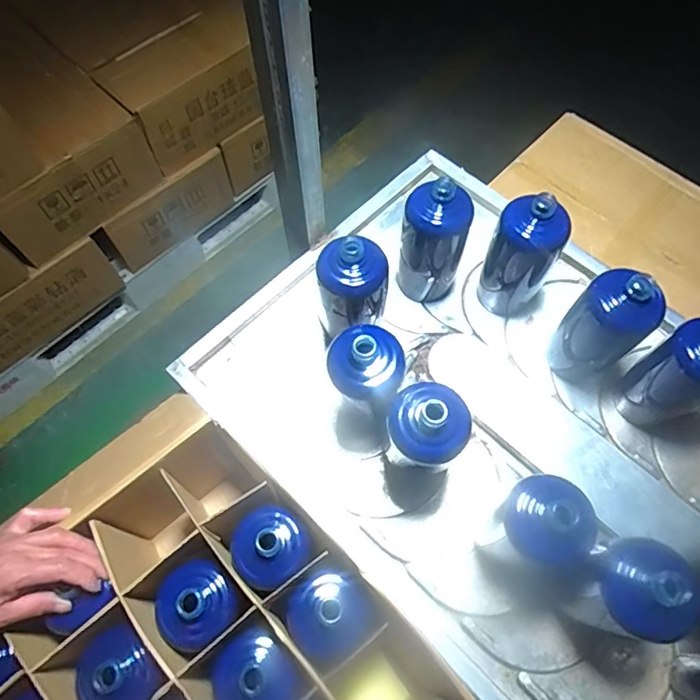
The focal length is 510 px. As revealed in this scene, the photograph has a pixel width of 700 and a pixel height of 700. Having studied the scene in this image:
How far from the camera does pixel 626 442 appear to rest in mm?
647

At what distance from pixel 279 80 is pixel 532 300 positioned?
1.425 ft

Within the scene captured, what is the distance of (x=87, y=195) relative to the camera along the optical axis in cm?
110.6

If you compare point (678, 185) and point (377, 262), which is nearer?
point (377, 262)

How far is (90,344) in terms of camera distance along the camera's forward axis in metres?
1.42

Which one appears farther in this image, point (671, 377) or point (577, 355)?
point (577, 355)

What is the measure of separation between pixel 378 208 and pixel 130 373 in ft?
3.16

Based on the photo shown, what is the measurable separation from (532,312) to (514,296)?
5.5 cm

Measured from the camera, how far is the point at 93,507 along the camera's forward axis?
1.687 feet

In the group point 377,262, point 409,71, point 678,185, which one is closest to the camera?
point 377,262

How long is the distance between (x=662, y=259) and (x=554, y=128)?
33.1 centimetres

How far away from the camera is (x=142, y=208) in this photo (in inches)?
48.99

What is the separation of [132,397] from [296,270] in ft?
2.92

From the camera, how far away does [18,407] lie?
4.374 ft

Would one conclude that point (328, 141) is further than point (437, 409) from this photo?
Yes

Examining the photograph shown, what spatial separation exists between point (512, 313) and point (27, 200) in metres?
0.94

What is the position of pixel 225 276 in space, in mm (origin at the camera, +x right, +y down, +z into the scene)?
(-373, -219, 1533)

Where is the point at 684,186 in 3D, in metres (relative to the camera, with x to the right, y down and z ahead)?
(0.604, -0.295, 0.925)

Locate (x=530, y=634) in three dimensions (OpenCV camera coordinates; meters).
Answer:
(0.194, 0.306, 0.550)

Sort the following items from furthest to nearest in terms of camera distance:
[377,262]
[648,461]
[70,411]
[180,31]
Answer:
[70,411] → [180,31] → [648,461] → [377,262]

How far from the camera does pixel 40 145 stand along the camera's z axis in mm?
986

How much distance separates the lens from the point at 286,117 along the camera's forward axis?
590mm

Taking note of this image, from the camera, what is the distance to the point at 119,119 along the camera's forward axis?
107.7 cm
